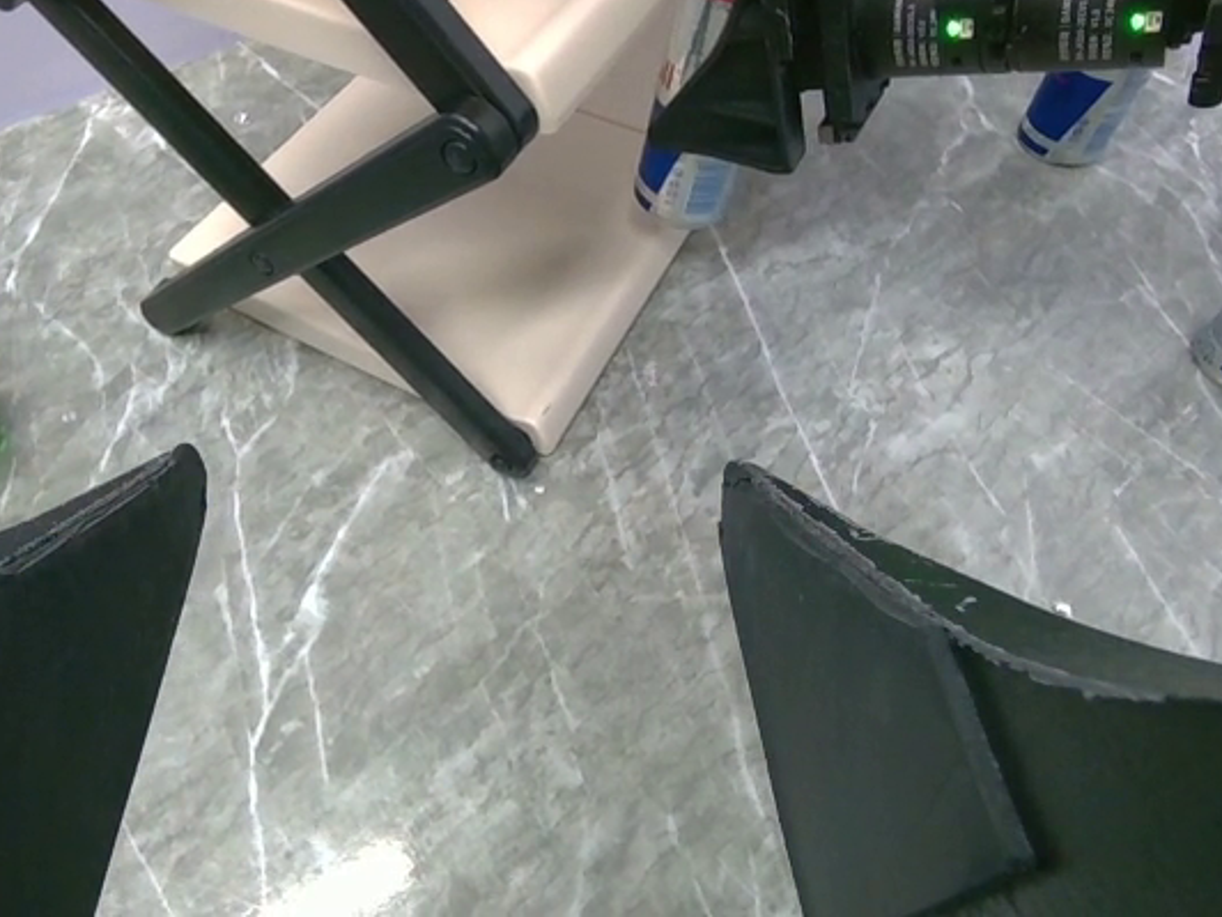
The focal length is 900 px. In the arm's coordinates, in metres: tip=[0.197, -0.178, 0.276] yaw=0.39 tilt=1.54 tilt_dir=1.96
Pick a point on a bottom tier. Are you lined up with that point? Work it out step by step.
Bottom tier: at (527, 274)
Going straight down, the gripper lands at: (488, 822)
Error right in the image ≈ 0.018 m
Error up in the image ≈ 0.273 m
Image right, in the arm's axes = (cos(yaw), sin(yaw)) = (cos(0.39), sin(0.39)) = (0.925, 0.380)
Image up, in the arm's axes = (-sin(yaw), cos(yaw)) = (-0.380, 0.925)
Move = error right × image right + error up × image up = 0.018 × (0.925, 0.380) + 0.273 × (-0.380, 0.925) = (-0.087, 0.259) m
New position = tip + move = (0.197, -0.178) + (-0.087, 0.259) = (0.110, 0.081) m
Distance to move = √((-0.087)² + 0.259²) = 0.273 m
Lined up (within 0.02 m)? 0.273 ≥ 0.02, so no
